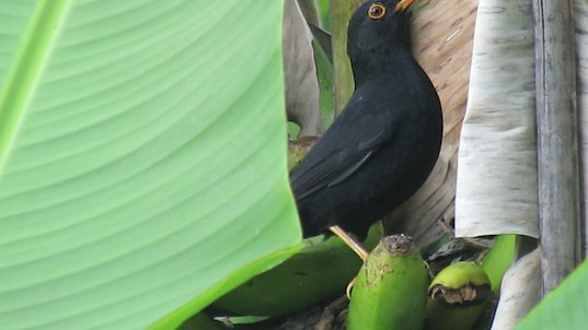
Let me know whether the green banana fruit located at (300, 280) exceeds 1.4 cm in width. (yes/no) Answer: Yes.
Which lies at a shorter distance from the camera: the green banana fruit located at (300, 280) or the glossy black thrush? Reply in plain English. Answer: The green banana fruit is the nearer one.
